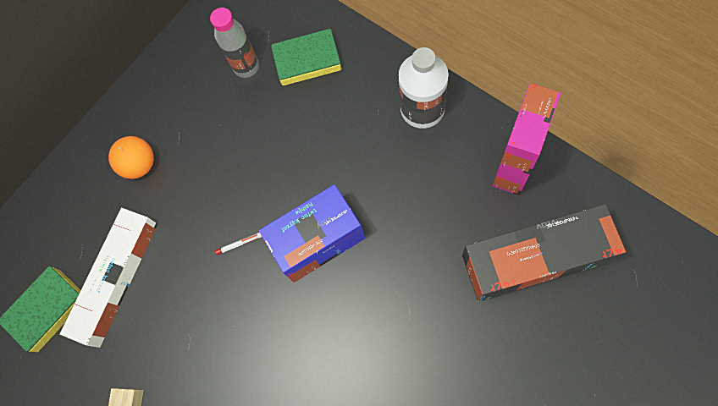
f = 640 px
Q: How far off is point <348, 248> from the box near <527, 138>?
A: About 0.296 m.
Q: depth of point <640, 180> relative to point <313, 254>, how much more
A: About 0.881 m.
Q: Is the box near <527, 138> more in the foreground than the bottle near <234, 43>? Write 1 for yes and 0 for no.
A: 1
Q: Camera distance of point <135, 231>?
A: About 0.915 m.
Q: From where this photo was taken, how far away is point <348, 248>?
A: About 0.915 m.
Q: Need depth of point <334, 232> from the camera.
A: About 0.848 m.
